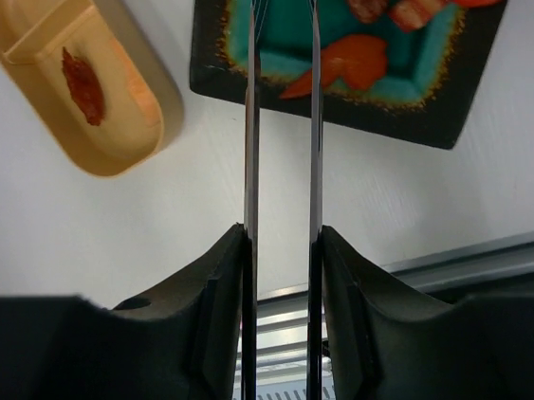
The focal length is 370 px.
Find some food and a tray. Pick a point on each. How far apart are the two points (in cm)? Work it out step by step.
Food: at (83, 82), depth: about 31.1 cm
Tray: at (72, 20), depth: about 29.8 cm
Offset across the image: about 4.8 cm
Depth offset = 31.1 - 29.8 = 1.3 cm
Total distance = sqrt(offset across the image^2 + depth offset^2) = sqrt(4.8^2 + 1.3^2) = 5.0 cm
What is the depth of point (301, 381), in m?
0.408
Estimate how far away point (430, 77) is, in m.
0.263
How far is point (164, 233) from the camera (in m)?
0.372
